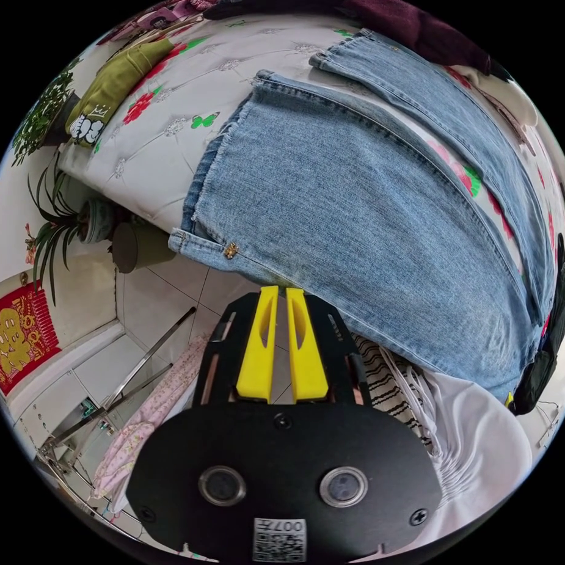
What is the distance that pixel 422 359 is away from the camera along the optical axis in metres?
0.159

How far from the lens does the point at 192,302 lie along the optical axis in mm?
1092

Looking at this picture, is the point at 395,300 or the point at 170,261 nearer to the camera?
the point at 395,300

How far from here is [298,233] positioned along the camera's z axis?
150 millimetres

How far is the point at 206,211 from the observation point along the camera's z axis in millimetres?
153

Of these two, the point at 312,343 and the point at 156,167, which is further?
the point at 156,167

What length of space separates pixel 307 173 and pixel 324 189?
0.87 inches

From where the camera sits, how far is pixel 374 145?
0.122 m

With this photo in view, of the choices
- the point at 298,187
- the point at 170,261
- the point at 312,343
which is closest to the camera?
the point at 312,343

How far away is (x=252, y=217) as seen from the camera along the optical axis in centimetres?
15.3

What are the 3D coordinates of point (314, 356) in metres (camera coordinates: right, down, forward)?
(0.015, 0.034, 0.073)

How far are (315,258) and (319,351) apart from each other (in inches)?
3.82

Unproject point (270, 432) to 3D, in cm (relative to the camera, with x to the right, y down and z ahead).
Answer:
(-0.4, 4.7, 4.1)

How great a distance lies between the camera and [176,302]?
3.634 feet

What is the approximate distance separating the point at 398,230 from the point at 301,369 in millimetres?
151

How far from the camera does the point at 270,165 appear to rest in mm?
140

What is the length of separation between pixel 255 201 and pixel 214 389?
14.9cm

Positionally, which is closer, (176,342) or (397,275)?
(397,275)

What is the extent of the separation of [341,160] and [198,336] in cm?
132.3

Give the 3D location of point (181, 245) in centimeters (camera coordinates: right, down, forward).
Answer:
(-10.1, -3.7, 15.2)

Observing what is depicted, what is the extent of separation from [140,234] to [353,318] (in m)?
1.010

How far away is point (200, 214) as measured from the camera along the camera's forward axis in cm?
15.3

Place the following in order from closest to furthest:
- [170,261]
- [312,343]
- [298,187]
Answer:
1. [312,343]
2. [298,187]
3. [170,261]
